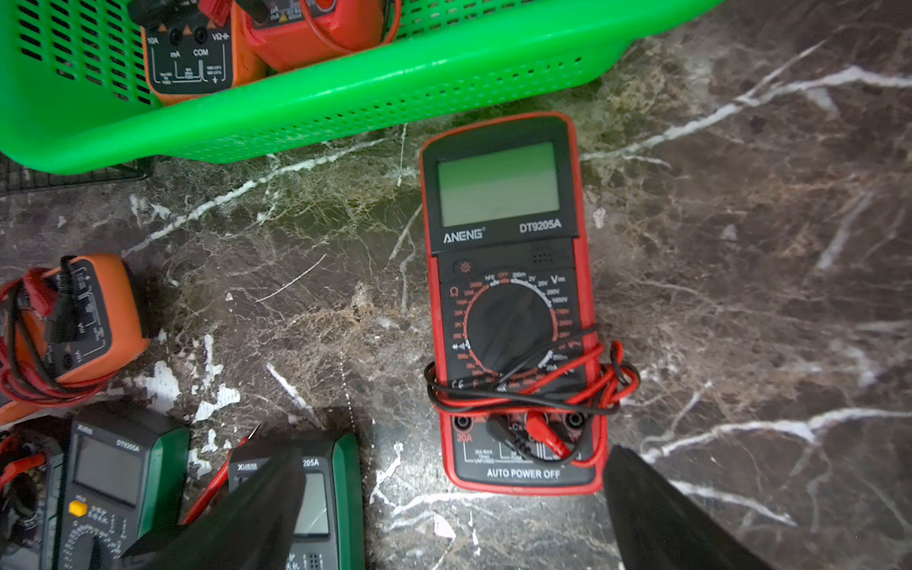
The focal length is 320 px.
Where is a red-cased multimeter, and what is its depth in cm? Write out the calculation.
Location: (501, 181)
Edge pixels: (432, 310), (592, 301)
Size in the image = √((592 - 432)² + (310 - 301)²) = 160 px
Real size ≈ 8.4 cm
Depth = focal length · real size / size in the image = 320 · 8.4 / 160 = 16.8 cm
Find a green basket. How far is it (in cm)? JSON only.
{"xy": [473, 54], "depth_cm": 11.0}
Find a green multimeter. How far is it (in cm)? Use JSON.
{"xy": [128, 444], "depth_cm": 23.0}
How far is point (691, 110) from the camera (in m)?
0.181
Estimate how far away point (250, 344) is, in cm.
24.1
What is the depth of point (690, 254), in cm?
18.1
